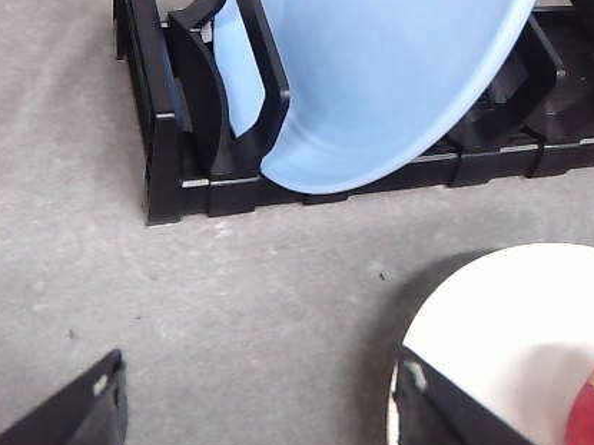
Work out which of the spot at (561, 69) and the spot at (557, 235) is closer to the camera.
Answer: The spot at (561, 69).
what depth is the spot at (335, 140) at
Answer: The camera is 0.297 m from the spot at (335, 140).
Measure the spot at (244, 3) to the spot at (531, 136), straight line.
Answer: Approximately 0.174 m.
closer one? the spot at (531, 136) / the spot at (244, 3)
Answer: The spot at (244, 3) sits closer.
camera to the spot at (358, 324) distance pls
Answer: Looks like 0.307 m.
Looking at this photo, what's the depth of the spot at (19, 77)?
Answer: Looks like 0.334 m.
